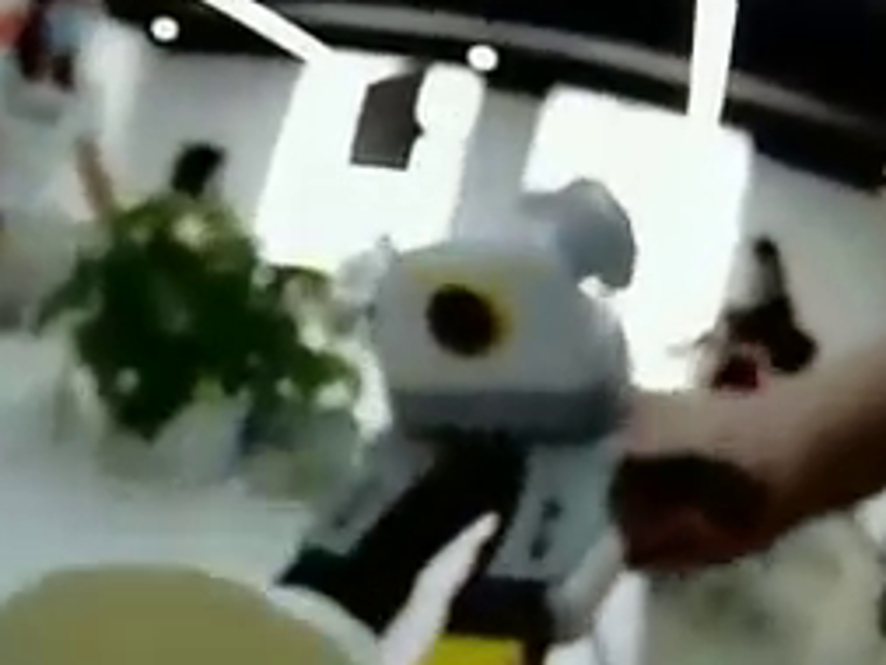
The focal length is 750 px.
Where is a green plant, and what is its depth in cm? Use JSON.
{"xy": [176, 309], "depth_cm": 75.6}
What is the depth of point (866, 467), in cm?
27.7
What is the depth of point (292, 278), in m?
0.86
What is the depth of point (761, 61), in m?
3.85
